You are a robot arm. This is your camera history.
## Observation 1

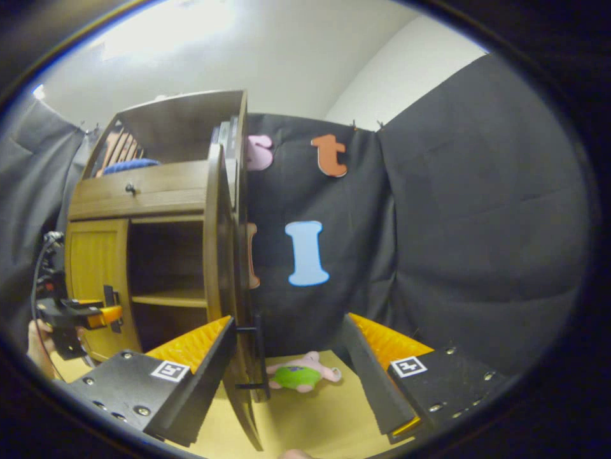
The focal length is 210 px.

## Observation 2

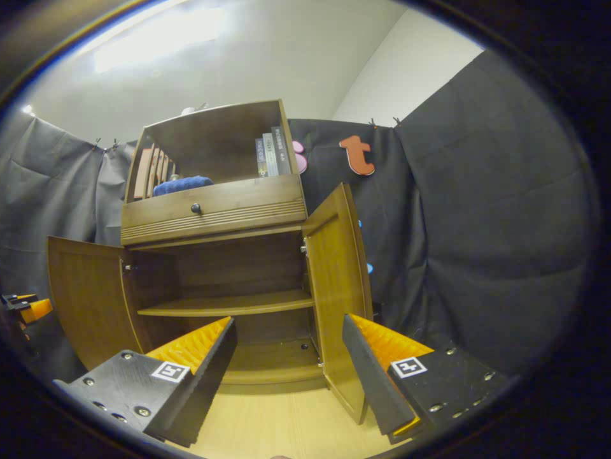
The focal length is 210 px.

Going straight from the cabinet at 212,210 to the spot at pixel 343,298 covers 39.9 centimetres.
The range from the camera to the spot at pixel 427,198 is 99.2 centimetres.
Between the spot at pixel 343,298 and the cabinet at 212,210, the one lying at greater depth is the cabinet at 212,210.
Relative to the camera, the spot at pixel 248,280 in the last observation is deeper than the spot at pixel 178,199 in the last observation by 32.6 centimetres.
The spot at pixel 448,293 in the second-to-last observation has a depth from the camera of 65.1 centimetres.
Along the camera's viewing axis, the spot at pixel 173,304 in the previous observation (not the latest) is 35.1 centimetres out.
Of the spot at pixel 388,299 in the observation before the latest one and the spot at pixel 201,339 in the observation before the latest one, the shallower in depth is the spot at pixel 201,339 in the observation before the latest one.
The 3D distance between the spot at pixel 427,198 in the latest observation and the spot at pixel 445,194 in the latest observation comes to 12.9 centimetres.
